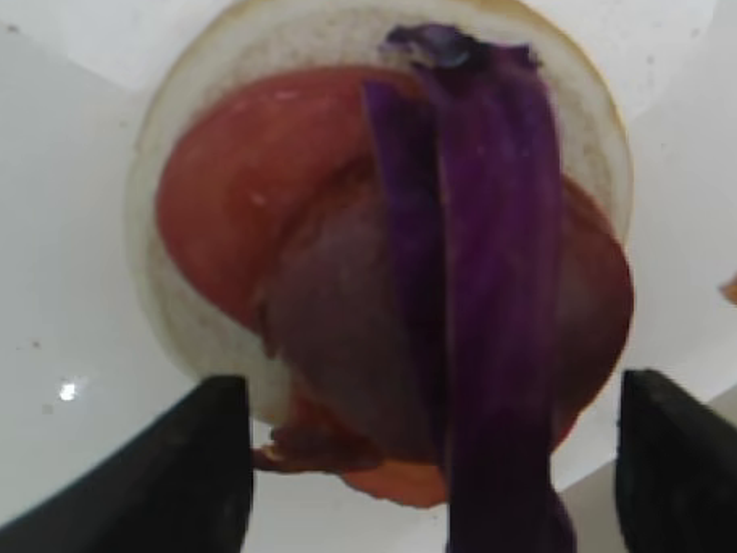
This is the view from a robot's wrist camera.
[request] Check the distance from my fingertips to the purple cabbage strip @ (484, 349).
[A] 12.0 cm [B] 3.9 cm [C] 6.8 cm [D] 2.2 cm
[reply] [D]
